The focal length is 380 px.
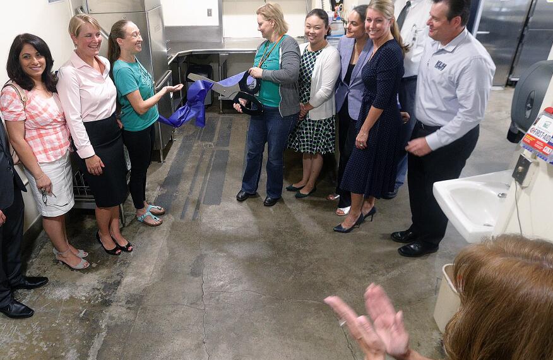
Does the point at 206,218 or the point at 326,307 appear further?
the point at 206,218

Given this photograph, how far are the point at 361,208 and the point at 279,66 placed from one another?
48.5 inches

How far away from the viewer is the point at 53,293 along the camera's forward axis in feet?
7.54

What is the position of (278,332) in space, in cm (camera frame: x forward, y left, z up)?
(214, -1, -83)

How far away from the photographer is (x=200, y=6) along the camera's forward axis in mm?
4983

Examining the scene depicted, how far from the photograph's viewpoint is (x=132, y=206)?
314 centimetres

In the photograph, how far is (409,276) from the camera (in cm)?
255

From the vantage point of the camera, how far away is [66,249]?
2.44 meters

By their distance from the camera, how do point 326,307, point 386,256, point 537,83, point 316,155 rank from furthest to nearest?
point 316,155
point 386,256
point 326,307
point 537,83

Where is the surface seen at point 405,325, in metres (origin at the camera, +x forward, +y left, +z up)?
(2.21, -0.72, -0.81)

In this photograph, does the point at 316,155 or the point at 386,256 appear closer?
the point at 386,256

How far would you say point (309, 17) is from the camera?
2.64 m

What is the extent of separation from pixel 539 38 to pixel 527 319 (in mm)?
6549

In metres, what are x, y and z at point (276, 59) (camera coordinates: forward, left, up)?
(2.63, 0.00, 0.84)

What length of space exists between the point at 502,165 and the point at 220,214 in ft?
9.51

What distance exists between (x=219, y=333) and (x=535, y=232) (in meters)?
1.58

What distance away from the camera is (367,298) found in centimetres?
106

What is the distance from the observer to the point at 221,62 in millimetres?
5027

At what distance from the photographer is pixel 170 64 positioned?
4.39 metres

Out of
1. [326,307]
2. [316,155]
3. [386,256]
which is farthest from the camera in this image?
[316,155]

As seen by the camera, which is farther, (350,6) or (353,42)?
(350,6)

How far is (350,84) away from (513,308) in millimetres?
2351

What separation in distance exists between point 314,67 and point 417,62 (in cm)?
80
